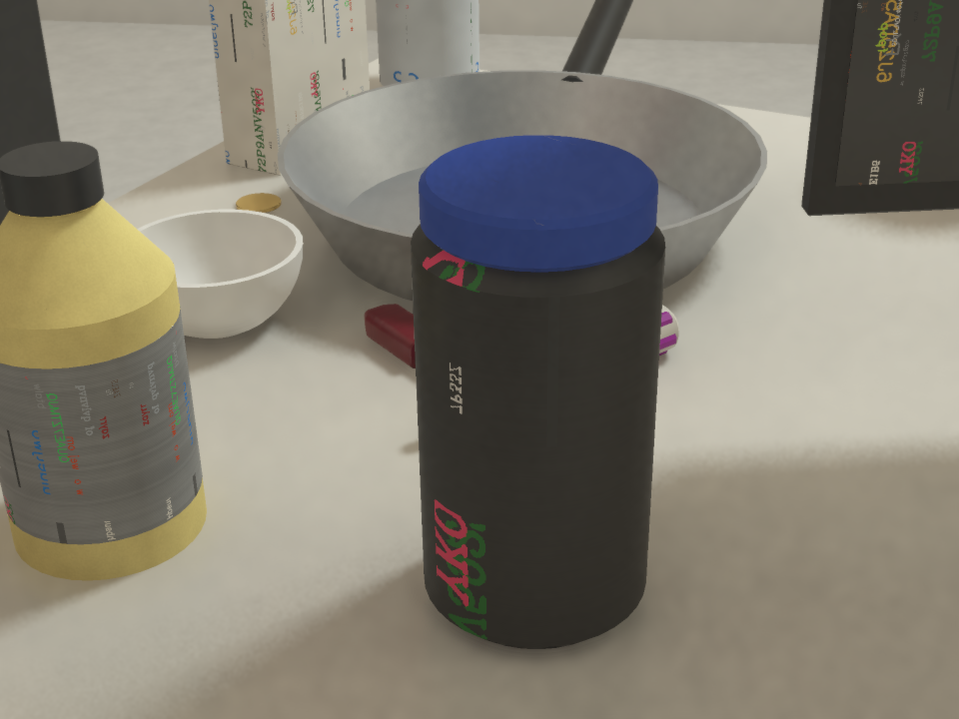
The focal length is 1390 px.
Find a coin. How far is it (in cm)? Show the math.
Position in the image: (259, 202)
Edge pixels: (236, 202), (280, 202)
Apparent span = 280 - 236 = 44 px
Real span ≈ 2.3 cm
Distance = focal length * real span / apparent span = 1390 * 2.3 / 44 = 72.7 cm
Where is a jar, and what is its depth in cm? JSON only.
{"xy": [536, 384], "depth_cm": 37.9}
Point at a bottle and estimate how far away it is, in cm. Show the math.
Position in the image: (90, 377)
Edge pixels: (57, 141), (114, 577)
Apparent span = sqrt((114 - 57)^2 + (577 - 141)^2) = 440 px
Real span ≈ 14.4 cm
Distance = focal length * real span / apparent span = 1390 * 14.4 / 440 = 45.5 cm
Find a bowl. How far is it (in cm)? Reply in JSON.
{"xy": [226, 259], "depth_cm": 64.8}
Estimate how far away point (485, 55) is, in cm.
399.8
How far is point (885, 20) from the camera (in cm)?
47.6
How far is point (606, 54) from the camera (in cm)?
82.2
